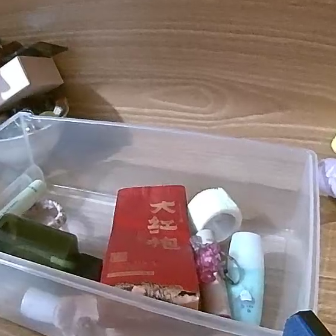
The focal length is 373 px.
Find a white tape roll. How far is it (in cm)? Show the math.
Pixel: (215, 211)
Edge pixels: (192, 225), (236, 204)
Apparent span = √((236 − 192)² + (225 − 204)²) = 49 px
Real span ≈ 3.5 cm
Distance from the camera = focal length × real span ÷ apparent span = 373 × 3.5 ÷ 49 = 26.6 cm
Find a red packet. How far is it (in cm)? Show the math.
Pixel: (148, 233)
Edge pixels: (110, 231), (190, 240)
Apparent span = √((190 − 110)² + (240 − 231)²) = 81 px
Real span ≈ 5.5 cm
Distance from the camera = focal length × real span ÷ apparent span = 373 × 5.5 ÷ 81 = 25.3 cm
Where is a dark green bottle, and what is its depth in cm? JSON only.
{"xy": [36, 243], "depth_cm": 23.5}
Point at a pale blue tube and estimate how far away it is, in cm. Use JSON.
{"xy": [245, 276], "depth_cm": 22.3}
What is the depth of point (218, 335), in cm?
14.8
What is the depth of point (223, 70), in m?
0.338
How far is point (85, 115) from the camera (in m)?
0.421
